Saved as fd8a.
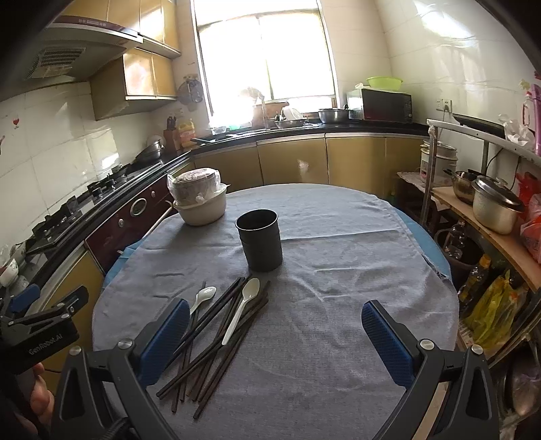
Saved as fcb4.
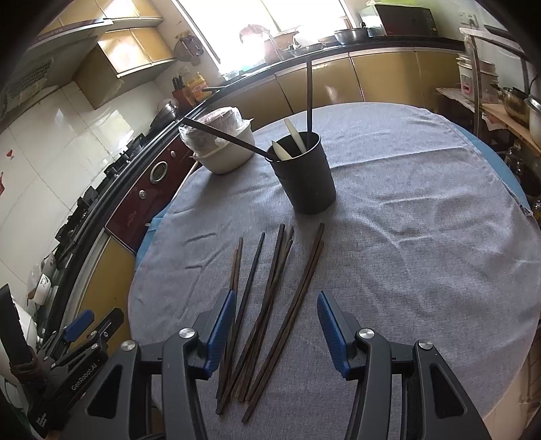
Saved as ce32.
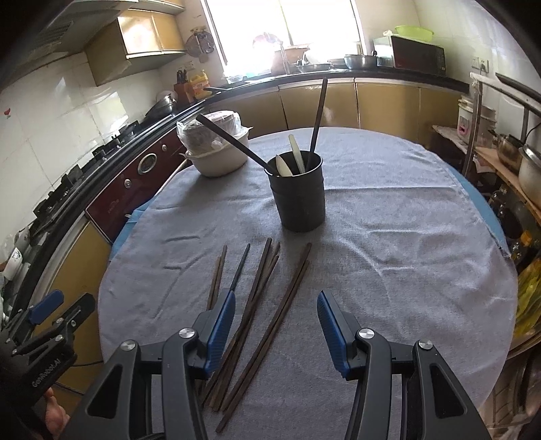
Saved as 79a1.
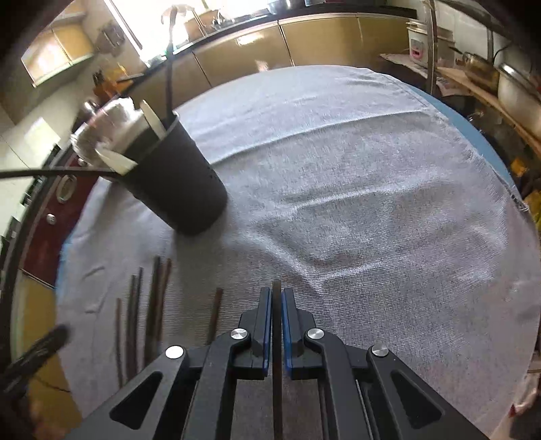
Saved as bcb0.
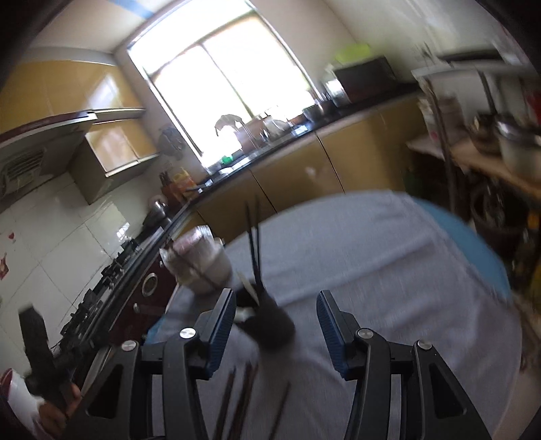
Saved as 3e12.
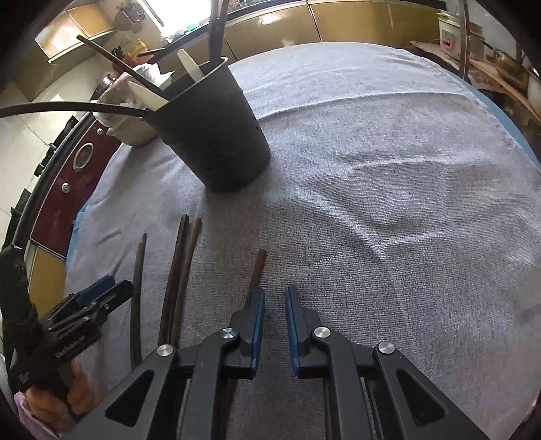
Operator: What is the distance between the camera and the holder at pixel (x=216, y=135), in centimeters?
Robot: 13.0
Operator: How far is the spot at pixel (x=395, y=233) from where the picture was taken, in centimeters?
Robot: 12.1
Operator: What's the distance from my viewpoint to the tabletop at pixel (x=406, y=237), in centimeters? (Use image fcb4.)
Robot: 21.9
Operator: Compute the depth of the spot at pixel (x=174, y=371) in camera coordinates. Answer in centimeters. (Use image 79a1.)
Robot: 5.5
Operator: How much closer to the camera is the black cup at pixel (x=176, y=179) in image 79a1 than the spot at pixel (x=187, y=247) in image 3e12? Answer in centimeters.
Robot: 2.2
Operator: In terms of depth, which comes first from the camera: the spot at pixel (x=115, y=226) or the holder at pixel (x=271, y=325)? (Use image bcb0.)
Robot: holder at pixel (x=271, y=325)
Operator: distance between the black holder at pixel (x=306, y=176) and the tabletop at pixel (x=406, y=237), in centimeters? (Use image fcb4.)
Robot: 14.9
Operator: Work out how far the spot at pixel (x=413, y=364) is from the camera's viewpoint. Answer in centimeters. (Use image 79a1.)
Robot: 9.7
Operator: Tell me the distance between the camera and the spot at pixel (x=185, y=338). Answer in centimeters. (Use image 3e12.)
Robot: 13.9
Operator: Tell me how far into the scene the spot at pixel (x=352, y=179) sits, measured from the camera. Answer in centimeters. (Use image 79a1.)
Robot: 17.9
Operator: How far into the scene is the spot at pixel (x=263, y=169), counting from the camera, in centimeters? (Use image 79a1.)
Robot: 21.8
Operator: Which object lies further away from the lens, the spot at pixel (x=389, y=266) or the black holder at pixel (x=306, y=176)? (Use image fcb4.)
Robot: black holder at pixel (x=306, y=176)
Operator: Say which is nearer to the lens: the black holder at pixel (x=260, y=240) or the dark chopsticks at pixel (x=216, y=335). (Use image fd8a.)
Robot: dark chopsticks
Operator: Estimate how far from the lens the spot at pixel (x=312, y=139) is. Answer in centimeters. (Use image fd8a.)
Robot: 114.4
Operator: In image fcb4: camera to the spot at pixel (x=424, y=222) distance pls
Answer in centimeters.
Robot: 21.8
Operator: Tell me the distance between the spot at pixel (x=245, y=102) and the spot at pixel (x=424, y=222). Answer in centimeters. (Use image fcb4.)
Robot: 112.8
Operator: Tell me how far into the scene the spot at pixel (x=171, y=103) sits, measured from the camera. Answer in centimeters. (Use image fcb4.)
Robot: 118.0
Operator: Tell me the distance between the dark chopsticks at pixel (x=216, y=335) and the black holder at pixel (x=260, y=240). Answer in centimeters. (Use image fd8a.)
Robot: 17.9
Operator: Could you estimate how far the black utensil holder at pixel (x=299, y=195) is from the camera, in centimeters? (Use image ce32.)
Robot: 26.6
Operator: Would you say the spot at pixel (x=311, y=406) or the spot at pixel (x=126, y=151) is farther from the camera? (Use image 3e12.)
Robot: spot at pixel (x=126, y=151)
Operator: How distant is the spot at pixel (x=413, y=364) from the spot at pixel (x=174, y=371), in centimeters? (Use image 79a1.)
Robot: 14.0
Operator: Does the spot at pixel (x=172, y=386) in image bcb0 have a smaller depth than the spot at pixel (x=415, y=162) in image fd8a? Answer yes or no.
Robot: yes
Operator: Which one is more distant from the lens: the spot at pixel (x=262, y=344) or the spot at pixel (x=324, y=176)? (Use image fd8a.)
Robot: spot at pixel (x=324, y=176)
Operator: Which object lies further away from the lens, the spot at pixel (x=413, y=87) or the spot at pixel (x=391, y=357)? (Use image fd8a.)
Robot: spot at pixel (x=413, y=87)
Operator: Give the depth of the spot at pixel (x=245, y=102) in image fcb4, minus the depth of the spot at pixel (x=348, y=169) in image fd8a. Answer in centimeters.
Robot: -25.4
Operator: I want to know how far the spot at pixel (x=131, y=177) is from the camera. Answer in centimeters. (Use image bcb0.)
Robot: 141.3
